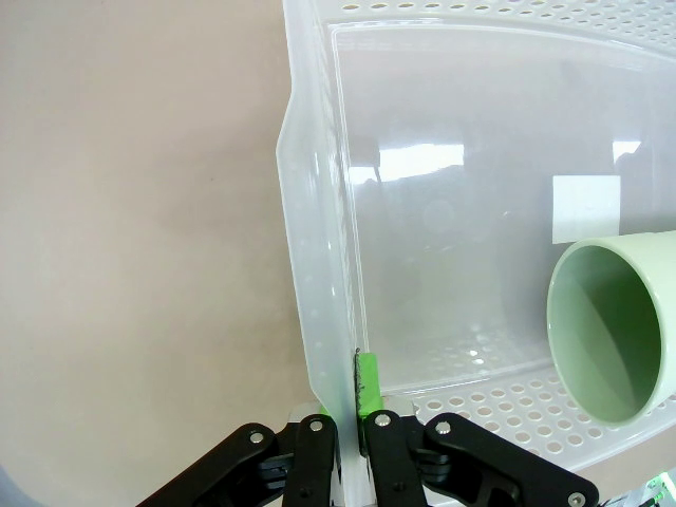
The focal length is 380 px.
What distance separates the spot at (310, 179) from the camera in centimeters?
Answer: 9.6 cm
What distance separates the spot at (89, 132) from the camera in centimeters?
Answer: 18.5 cm
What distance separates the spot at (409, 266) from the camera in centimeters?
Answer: 19.9 cm
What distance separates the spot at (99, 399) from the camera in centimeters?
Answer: 23.3 cm
